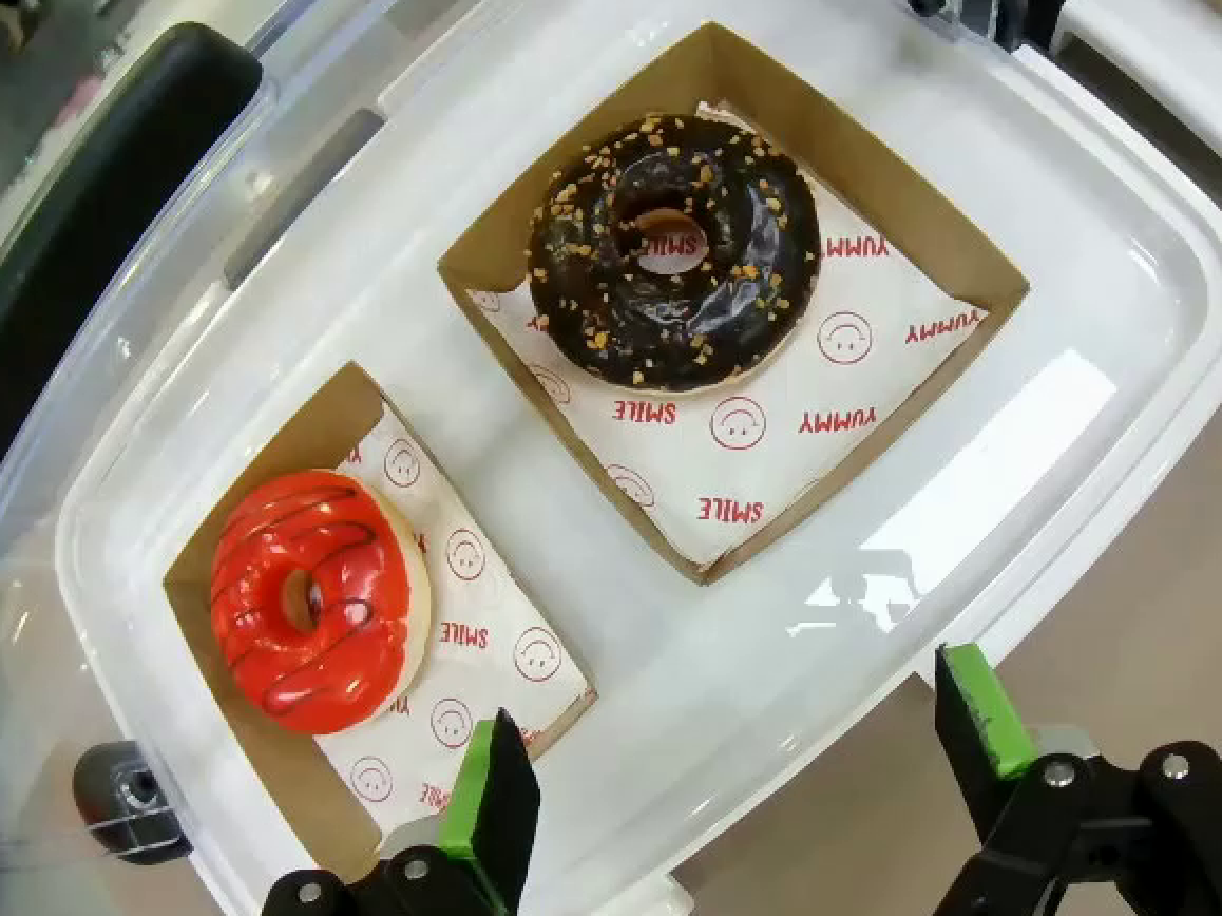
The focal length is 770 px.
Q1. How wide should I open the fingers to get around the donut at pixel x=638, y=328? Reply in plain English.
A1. To fit around the donut at pixel x=638, y=328, the fingers should spread 92 mm.

